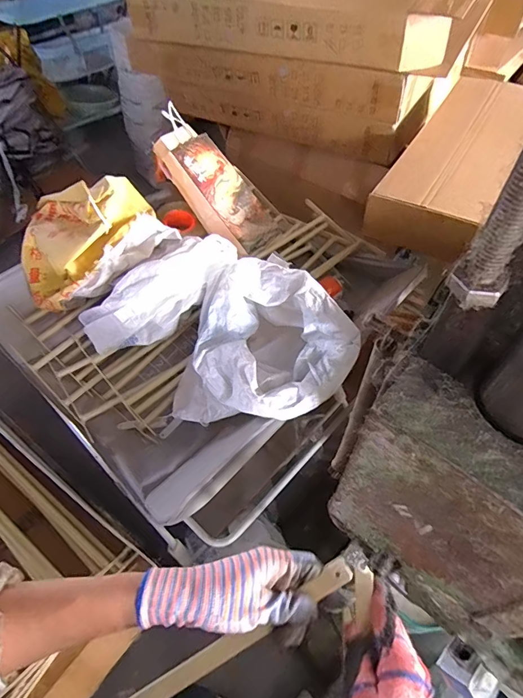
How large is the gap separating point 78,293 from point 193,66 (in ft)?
2.855

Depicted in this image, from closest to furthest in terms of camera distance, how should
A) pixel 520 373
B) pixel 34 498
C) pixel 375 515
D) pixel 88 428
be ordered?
pixel 520 373, pixel 375 515, pixel 88 428, pixel 34 498

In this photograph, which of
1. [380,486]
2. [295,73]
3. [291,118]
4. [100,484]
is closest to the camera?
[380,486]

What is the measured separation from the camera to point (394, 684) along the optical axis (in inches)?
11.94

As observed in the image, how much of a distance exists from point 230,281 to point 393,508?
2.082 ft

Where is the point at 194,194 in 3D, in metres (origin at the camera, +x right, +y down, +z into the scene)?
(-0.154, -0.352, 0.966)

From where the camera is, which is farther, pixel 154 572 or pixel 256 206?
pixel 256 206

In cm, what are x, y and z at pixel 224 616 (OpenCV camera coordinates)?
(-3.0, 21.9, 34.6)

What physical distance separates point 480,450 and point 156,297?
0.715m

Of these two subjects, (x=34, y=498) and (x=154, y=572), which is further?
(x=34, y=498)

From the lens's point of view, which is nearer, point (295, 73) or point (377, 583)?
point (377, 583)

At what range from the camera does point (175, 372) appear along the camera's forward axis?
86.6cm

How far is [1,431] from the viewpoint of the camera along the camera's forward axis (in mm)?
1452

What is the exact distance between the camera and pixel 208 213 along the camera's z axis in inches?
38.25

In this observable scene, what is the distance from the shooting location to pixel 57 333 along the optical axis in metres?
0.935

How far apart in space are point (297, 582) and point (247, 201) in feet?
2.749

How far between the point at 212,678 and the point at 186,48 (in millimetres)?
1864

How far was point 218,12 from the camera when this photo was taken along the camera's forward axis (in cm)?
108.6

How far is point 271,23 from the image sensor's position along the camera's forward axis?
3.427ft

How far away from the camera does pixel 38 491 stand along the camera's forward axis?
1.478m

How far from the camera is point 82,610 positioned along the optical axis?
349 mm

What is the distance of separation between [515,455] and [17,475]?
5.525 feet

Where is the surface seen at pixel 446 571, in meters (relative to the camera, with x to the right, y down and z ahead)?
(0.081, 0.097, 0.185)
